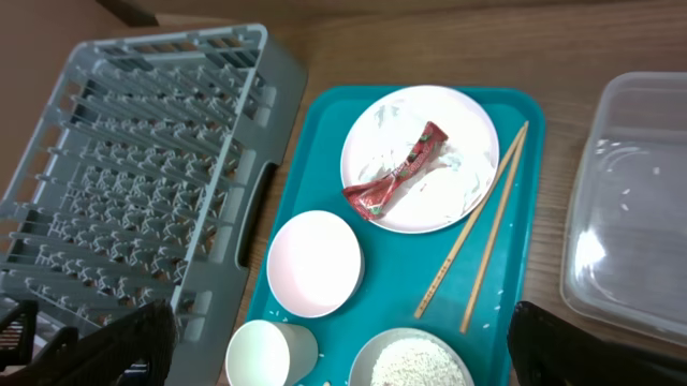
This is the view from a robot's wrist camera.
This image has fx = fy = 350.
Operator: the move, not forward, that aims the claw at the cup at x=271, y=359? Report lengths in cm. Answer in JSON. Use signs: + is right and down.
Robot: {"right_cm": -8, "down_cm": 25}
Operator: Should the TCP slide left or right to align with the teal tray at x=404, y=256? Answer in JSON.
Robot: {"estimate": "right"}
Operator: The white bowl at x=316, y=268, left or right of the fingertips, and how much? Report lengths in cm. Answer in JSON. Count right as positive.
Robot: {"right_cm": -3}
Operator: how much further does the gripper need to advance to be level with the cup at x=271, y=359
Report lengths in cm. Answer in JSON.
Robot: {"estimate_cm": 20}
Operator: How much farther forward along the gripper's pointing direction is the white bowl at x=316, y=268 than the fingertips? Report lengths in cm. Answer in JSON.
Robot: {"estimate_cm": 28}
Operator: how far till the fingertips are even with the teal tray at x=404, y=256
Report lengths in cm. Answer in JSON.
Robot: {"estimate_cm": 26}
